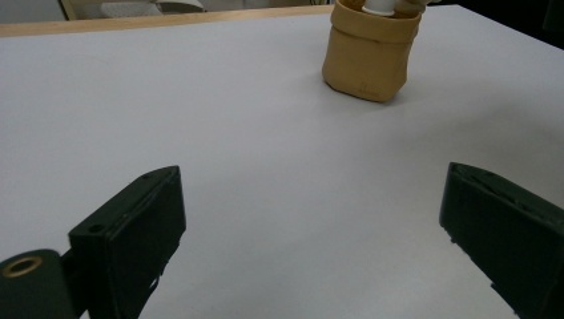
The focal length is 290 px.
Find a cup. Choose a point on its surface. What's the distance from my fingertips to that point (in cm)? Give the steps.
Where the fingertips would meet: at (306, 178), depth: about 11.4 cm
Cup: at (369, 56), depth: about 25.2 cm
Ahead = object depth - fingertip depth = 25.2 - 11.4 = 13.8 cm
Right of the fingertips: about 6.6 cm
Down from the fingertips: about -9.8 cm
Total distance = sqrt(ahead^2 + right^2 + down^2) = sqrt(13.8^2 + 6.6^2 + (-9.8)^2) = 18.2 cm
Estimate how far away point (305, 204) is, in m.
0.19
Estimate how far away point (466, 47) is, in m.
0.41
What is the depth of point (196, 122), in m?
0.23
